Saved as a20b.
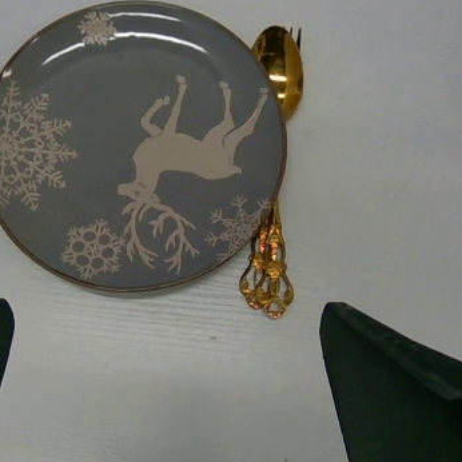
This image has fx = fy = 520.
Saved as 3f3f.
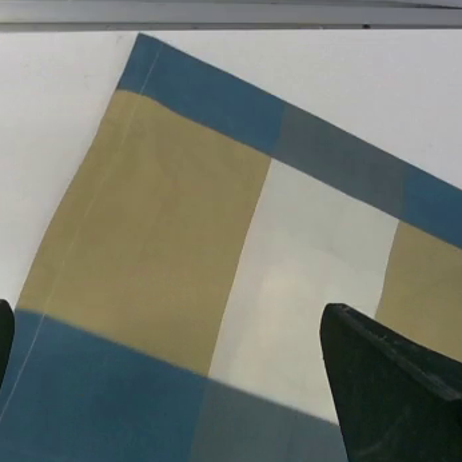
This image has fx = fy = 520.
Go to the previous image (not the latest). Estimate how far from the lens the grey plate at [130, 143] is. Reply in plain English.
The grey plate at [130, 143] sits 37.4 cm from the camera.
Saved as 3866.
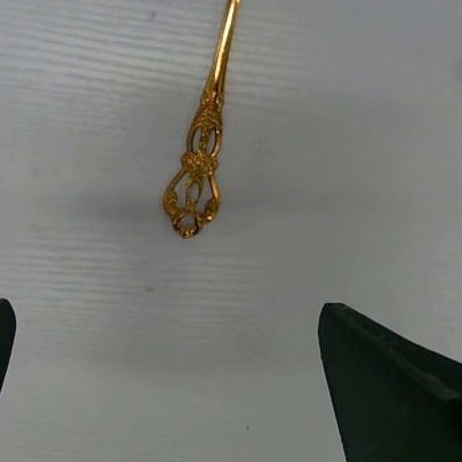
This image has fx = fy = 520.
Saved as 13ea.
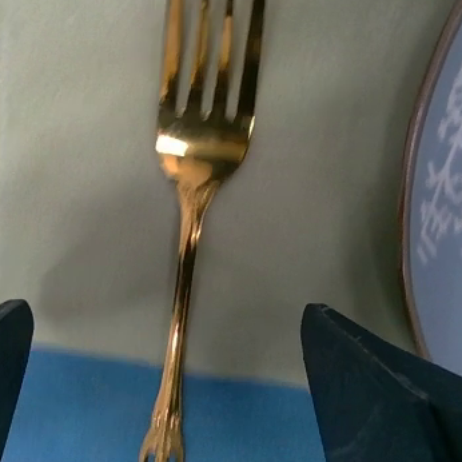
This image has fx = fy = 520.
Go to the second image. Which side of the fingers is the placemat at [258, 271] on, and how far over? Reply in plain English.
Compared with the fingertips, the placemat at [258, 271] sits off to the side by 6.5 cm right.
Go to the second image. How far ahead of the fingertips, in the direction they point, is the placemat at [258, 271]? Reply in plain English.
The approach-axis offset between the TCP and the placemat at [258, 271] is 18.1 cm.
